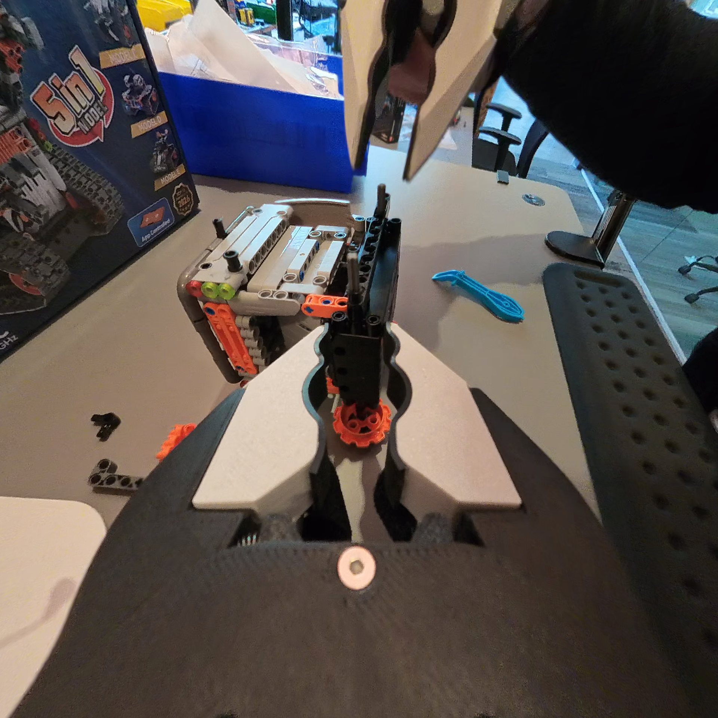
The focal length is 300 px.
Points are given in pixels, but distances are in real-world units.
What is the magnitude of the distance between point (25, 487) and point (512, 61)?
425 mm

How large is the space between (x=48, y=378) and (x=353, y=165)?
247 millimetres

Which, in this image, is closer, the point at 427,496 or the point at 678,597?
the point at 427,496

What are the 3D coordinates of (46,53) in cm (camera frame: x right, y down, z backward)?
(-19.5, -19.1, -18.8)

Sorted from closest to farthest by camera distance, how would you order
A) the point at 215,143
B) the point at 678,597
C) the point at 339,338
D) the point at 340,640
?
1. the point at 340,640
2. the point at 339,338
3. the point at 678,597
4. the point at 215,143

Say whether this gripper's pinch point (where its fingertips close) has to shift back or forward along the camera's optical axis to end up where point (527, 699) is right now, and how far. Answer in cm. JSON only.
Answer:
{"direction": "back", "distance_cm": 11.4}

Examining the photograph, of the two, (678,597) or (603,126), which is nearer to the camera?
(678,597)

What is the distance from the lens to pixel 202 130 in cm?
35.4

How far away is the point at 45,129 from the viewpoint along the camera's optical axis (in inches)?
7.78

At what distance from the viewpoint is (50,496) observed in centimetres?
16.9

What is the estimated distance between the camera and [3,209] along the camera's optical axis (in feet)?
0.62

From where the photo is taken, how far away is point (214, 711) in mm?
36

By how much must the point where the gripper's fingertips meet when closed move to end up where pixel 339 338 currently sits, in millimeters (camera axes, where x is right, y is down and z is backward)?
(-9, 6, 18)

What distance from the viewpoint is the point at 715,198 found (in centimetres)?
26.7

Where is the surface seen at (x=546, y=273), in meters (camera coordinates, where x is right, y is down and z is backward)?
(0.213, -0.097, -0.343)

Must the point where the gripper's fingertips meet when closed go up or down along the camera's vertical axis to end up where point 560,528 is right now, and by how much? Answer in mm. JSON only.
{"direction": "down", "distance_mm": 48}

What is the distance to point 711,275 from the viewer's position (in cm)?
230.9

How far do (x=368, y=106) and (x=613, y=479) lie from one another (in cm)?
26.7

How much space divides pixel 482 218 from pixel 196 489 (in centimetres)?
46.8

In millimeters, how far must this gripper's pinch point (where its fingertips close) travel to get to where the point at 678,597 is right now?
222

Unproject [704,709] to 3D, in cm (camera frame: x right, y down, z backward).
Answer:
(15.7, 15.9, -13.7)

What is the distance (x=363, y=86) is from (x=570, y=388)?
0.26 metres

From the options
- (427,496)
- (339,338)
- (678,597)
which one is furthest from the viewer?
(678,597)

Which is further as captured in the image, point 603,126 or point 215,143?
point 215,143

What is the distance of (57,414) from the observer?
0.20 m

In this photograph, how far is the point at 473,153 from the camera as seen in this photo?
1.90 metres

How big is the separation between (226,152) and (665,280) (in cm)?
307.8
